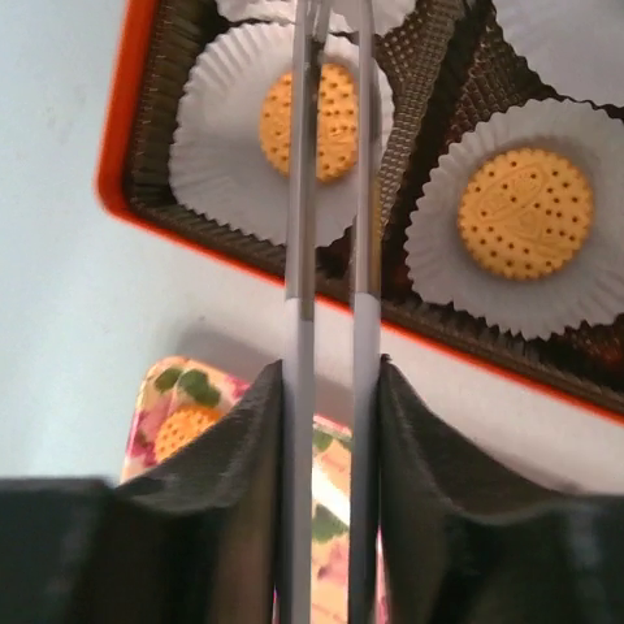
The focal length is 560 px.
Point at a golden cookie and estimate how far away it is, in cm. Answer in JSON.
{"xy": [525, 207], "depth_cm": 20.5}
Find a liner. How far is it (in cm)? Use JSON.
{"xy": [583, 295], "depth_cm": 20.3}
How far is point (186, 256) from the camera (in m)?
0.275
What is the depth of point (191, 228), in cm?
22.0
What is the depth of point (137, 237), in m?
0.283
